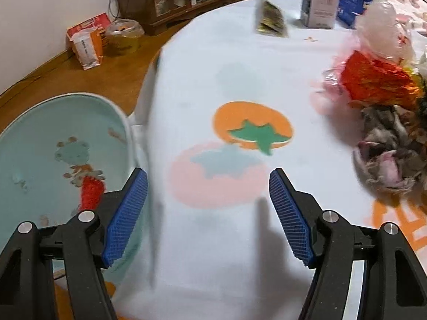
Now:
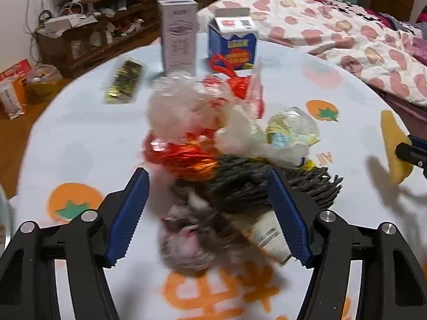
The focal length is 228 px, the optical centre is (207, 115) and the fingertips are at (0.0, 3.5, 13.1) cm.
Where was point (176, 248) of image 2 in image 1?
[383, 172]
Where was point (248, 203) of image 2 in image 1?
out of view
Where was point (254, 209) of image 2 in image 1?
out of view
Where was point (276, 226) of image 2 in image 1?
out of view
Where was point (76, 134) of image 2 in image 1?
[233, 56]
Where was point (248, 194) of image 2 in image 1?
out of view
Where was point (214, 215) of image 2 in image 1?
[411, 140]
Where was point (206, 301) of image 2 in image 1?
[407, 229]
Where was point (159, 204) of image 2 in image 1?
[346, 132]
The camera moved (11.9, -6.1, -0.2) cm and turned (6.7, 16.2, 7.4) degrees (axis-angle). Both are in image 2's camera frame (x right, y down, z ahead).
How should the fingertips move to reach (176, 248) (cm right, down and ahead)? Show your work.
Same point in image 1: (383, 172)
Lens distortion: too large to triangulate
Depth ~ 15.2 cm
Right of the camera ~ -2.4 cm
Down from the camera ~ 10.3 cm
Offset = (right, down, depth) - fingertips = (-2.4, 10.3, 15.2) - (0.0, 3.5, 13.1) = (-2.4, 6.8, 2.1) cm
If I closed now, would that point be between the fingertips? no
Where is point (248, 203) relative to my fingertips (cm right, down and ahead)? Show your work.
Same point in image 1: out of view, so can't triangulate
Depth ~ 13.7 cm
Right of the camera ~ 2.6 cm
Down from the camera ~ 5.7 cm
Offset = (right, down, depth) - fingertips = (2.6, 5.7, 13.7) - (0.0, 3.5, 13.1) = (2.6, 2.2, 0.6) cm
If I closed now, would that point be between the fingertips? no
